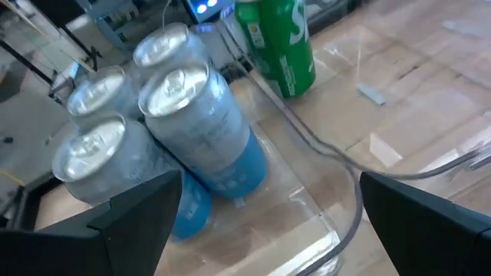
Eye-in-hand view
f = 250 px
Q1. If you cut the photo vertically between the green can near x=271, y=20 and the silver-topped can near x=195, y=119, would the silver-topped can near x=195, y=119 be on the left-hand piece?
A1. Yes

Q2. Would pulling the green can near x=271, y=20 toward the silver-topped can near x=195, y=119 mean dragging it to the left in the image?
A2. Yes

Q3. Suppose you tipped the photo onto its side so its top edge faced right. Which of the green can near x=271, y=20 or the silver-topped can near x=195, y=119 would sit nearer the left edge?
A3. The silver-topped can

